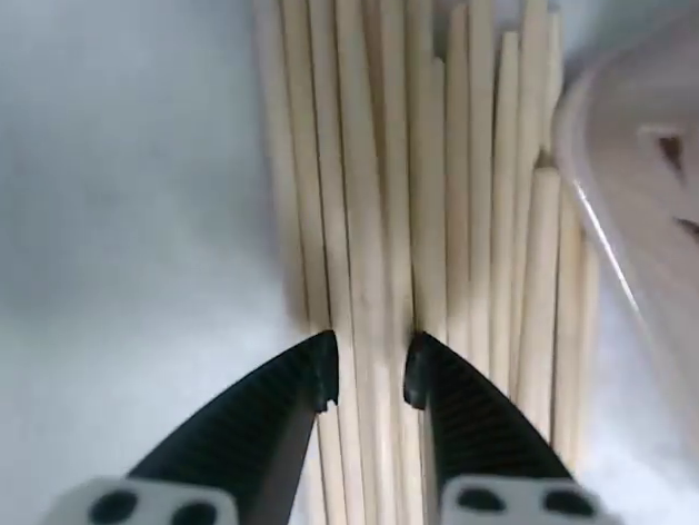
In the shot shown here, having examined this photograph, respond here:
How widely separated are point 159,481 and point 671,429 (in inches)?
5.74

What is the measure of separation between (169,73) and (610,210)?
0.114 meters

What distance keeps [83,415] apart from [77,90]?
3.49 inches

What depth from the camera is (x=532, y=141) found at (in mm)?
123

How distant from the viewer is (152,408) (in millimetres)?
145

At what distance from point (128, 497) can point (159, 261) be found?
0.070 metres

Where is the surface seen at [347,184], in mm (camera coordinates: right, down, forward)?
(-1, -20, 126)

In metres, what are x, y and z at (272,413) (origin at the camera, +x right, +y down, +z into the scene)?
(-0.015, 0.030, 0.100)

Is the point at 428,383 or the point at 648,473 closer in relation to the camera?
the point at 428,383

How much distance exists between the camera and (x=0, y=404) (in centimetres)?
14.4

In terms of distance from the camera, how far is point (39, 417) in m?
0.145

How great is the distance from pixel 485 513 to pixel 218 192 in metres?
0.093

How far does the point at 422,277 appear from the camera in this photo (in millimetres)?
132

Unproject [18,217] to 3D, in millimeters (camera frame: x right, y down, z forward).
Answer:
(-84, -11, 129)

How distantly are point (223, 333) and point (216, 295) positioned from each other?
1.1cm

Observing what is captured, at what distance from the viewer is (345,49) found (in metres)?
0.116

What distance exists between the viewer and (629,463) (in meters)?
0.152

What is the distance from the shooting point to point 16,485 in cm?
15.2

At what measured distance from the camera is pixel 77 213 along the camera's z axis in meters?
0.129
